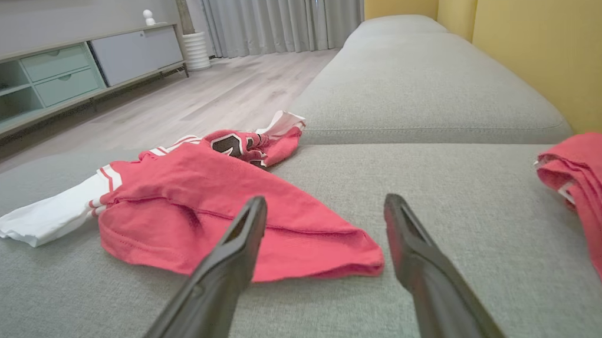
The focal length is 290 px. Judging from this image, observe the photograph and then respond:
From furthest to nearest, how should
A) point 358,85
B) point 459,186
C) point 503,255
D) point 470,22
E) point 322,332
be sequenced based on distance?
point 470,22, point 358,85, point 459,186, point 503,255, point 322,332

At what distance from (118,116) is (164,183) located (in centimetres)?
218.9

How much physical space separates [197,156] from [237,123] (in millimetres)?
1411

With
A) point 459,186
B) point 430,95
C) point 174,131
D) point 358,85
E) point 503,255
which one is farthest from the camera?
point 174,131

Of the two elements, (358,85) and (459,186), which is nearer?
(459,186)

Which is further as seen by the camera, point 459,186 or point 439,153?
point 439,153

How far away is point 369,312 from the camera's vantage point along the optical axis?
166mm

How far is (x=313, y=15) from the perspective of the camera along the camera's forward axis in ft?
11.042

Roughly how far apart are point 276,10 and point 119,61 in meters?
1.910

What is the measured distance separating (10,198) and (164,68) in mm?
2585

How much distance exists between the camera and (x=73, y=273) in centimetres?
23.5

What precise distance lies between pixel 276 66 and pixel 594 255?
9.756ft

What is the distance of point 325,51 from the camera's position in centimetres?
329.9

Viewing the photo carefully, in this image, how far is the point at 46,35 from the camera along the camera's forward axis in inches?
82.67

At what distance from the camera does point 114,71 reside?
2196 millimetres

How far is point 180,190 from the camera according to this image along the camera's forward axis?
0.791 feet

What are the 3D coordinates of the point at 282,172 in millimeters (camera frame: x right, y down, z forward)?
(-20, 4, 331)

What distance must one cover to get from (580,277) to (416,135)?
1.224 ft

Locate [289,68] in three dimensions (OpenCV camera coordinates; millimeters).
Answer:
(-105, -927, 2741)

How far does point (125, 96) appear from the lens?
2.571 m

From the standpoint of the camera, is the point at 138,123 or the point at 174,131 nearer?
the point at 174,131

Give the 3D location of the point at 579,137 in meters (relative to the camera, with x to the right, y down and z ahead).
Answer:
(0.232, -0.027, 0.222)

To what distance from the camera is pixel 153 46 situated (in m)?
2.522
